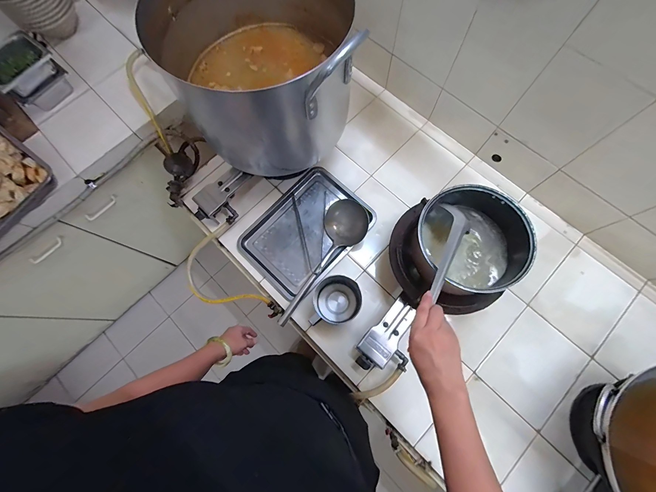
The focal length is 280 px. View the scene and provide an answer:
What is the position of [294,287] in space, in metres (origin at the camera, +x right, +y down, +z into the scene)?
(-0.099, 0.123, 0.844)

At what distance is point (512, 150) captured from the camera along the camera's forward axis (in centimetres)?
83.3

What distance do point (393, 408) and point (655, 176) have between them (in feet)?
2.678

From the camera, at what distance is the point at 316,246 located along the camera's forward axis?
0.883m

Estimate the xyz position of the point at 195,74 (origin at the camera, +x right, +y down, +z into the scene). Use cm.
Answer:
(-33.8, -43.9, 72.6)

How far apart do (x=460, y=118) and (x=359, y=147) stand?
1.063ft

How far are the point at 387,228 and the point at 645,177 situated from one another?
1.937 feet

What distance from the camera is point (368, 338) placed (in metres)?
0.727

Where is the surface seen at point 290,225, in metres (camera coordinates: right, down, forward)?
(-0.120, -0.066, 0.899)

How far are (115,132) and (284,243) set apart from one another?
790mm

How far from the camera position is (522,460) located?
702mm

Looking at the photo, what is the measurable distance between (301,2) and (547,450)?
1345 mm

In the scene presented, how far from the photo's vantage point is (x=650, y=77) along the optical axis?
52.0 cm

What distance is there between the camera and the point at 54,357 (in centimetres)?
129.5

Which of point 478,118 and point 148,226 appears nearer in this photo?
point 478,118

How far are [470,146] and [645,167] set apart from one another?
40.9cm

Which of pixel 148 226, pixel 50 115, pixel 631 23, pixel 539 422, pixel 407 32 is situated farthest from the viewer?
pixel 148 226

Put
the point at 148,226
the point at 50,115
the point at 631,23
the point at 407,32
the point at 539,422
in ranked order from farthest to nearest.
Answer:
the point at 148,226 > the point at 50,115 > the point at 407,32 > the point at 539,422 > the point at 631,23

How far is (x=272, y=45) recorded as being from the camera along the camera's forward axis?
0.737m

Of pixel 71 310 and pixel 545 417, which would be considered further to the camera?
pixel 71 310

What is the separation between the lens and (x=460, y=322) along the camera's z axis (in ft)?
2.611

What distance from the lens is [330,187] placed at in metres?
0.927

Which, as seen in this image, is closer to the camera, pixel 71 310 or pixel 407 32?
pixel 407 32
